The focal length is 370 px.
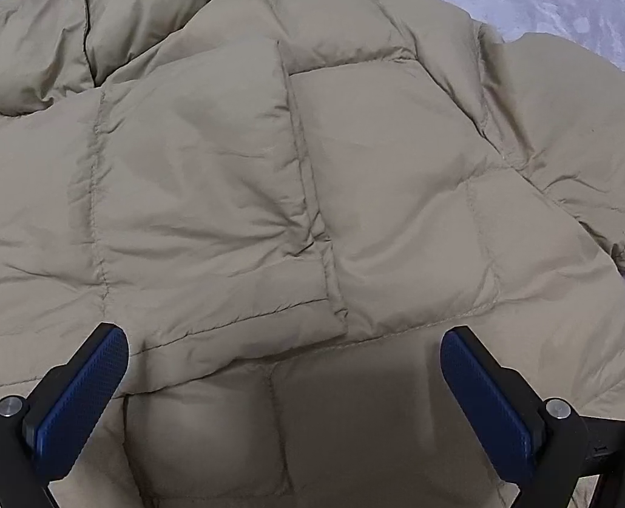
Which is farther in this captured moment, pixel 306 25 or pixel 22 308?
pixel 306 25

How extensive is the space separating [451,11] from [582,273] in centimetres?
16.7

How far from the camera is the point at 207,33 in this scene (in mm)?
157

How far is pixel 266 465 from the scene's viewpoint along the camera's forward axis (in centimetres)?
12.3

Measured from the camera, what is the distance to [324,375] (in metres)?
0.136

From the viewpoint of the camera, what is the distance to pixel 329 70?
0.520 ft

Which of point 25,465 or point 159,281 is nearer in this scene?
point 25,465

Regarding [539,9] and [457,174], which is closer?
[457,174]

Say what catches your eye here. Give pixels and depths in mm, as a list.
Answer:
- puffer jacket [216,168]: 142 mm

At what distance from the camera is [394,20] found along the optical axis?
0.168 metres

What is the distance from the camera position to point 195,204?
14.6cm

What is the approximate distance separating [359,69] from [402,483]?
176mm

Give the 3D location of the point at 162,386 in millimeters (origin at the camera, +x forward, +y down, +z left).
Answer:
(130, 52, 56)

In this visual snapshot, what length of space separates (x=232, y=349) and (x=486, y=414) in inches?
3.58

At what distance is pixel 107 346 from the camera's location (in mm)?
95

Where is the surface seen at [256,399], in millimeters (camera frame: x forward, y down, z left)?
(133, 55, 20)

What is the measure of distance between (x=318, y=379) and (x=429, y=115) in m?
0.124

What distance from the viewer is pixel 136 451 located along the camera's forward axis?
0.396 feet
